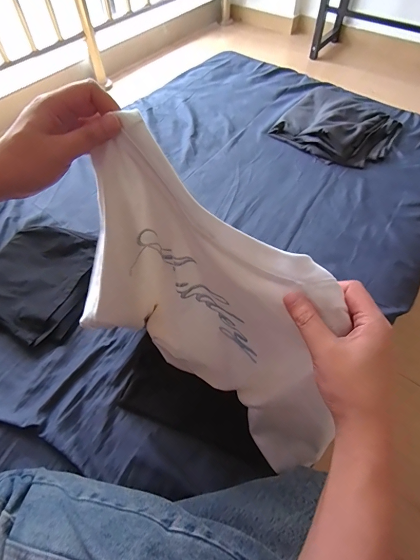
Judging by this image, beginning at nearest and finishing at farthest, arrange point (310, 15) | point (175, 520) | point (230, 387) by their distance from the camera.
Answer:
point (175, 520)
point (230, 387)
point (310, 15)

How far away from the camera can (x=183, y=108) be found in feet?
3.42

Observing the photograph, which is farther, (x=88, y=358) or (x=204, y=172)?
(x=204, y=172)

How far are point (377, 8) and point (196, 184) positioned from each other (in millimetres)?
1687

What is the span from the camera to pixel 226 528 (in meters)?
0.32

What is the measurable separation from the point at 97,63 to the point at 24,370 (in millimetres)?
1694

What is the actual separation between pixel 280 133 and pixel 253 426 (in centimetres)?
79.9

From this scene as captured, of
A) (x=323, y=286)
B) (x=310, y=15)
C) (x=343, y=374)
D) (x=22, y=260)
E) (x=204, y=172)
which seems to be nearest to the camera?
(x=343, y=374)

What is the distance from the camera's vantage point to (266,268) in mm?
299

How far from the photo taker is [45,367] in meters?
0.60

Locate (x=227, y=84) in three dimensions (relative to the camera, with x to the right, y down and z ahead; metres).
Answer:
(0.059, -0.673, 1.128)

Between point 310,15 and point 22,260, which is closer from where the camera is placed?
point 22,260

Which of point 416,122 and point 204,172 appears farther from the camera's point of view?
point 416,122

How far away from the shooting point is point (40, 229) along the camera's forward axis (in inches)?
29.37

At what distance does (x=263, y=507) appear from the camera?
341 millimetres

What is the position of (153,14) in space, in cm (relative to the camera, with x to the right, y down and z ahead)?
(-31.1, -147.2, 181.5)

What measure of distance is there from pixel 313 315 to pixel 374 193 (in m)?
0.68

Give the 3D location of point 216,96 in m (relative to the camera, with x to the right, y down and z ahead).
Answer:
(0.023, -0.604, 1.078)

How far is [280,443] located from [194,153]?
0.76 meters

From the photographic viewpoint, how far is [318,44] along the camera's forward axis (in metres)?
1.80

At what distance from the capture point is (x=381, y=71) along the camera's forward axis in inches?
73.80

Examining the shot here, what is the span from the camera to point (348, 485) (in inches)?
8.61

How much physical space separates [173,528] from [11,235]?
28.11 inches
